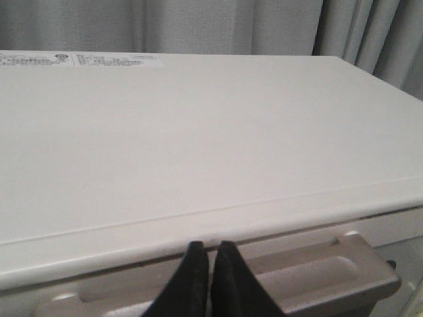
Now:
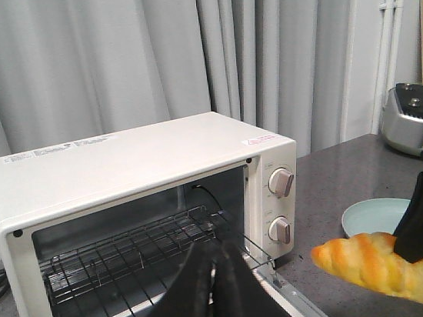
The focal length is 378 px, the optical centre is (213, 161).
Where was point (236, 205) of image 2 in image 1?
hidden
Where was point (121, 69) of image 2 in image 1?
out of view
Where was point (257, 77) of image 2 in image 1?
[396, 16]
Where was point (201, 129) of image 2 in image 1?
[328, 89]
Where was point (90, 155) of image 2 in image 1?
[98, 91]
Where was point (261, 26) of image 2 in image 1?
out of view
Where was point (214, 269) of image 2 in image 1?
on the gripper
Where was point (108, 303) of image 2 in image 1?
out of view
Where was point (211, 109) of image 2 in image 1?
[313, 51]
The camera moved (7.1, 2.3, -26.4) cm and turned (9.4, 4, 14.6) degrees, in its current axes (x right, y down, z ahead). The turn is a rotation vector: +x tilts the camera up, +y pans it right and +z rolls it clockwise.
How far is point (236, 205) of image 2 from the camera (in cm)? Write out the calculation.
Same point in image 1: hidden, so can't triangulate
Depth ≈ 53.8 cm
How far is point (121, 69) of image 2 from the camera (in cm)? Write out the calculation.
Same point in image 1: out of view, so can't triangulate
Depth ≈ 65.6 cm
